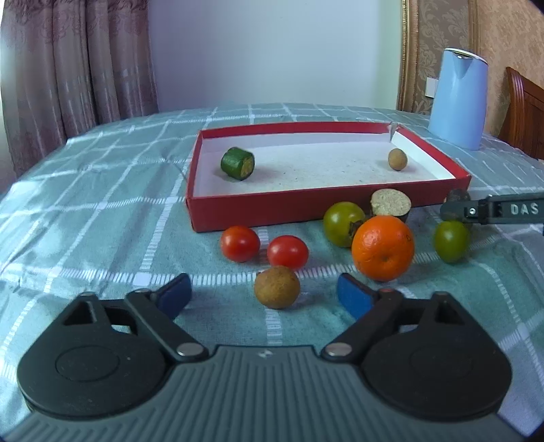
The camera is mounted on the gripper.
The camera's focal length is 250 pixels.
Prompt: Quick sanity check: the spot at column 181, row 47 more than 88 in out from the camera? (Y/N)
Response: N

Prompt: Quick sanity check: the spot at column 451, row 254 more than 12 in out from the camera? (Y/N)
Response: N

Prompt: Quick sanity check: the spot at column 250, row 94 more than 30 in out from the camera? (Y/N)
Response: Y

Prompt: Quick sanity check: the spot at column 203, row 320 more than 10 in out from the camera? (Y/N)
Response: N

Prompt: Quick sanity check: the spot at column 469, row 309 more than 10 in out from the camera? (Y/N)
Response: N

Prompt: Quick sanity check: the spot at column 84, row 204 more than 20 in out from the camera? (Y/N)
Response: N

